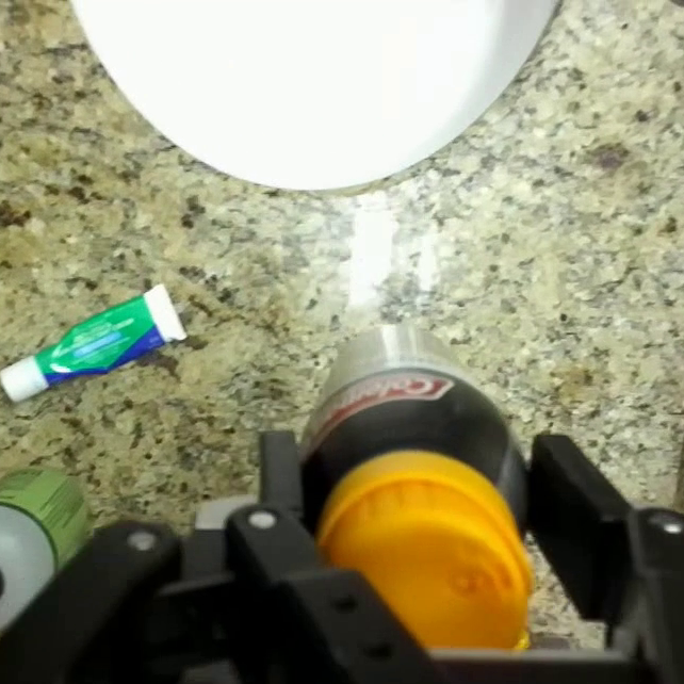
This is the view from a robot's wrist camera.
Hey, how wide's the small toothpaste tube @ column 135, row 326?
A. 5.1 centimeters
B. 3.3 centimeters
B. 3.3 centimeters
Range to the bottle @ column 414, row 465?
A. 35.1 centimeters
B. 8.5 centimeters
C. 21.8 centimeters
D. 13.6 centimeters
D. 13.6 centimeters
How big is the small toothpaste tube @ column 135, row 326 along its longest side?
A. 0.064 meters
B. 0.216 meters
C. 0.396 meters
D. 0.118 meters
D. 0.118 meters
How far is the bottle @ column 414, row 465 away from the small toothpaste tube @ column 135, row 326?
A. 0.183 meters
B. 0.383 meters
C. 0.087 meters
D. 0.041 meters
B. 0.383 meters
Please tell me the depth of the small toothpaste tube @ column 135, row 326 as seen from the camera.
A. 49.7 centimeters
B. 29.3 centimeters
A. 49.7 centimeters
